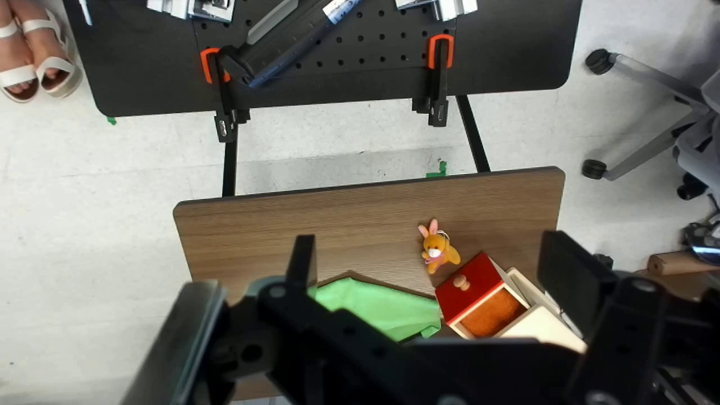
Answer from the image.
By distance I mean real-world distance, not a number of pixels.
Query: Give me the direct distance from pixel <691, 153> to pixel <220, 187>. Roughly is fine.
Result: 5 feet
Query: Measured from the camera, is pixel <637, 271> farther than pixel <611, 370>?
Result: yes
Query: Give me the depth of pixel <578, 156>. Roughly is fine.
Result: 5 feet
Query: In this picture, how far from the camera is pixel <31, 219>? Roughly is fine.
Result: 5 feet
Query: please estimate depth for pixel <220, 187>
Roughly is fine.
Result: 5 feet
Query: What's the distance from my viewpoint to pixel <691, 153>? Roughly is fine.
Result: 4 feet
